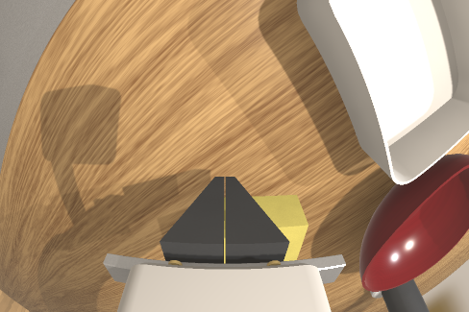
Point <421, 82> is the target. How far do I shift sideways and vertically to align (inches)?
Right by 5.8 inches / up by 2.8 inches.

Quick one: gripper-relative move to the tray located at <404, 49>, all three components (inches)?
Right by 4.8 inches / up by 3.6 inches / forward by 0.9 inches.

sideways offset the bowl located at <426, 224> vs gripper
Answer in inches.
Right by 9.3 inches.

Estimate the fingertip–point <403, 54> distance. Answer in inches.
6.0 inches.

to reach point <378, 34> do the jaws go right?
Yep.

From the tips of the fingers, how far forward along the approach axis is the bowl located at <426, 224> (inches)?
0.5 inches.

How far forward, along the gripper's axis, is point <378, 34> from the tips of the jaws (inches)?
0.9 inches.

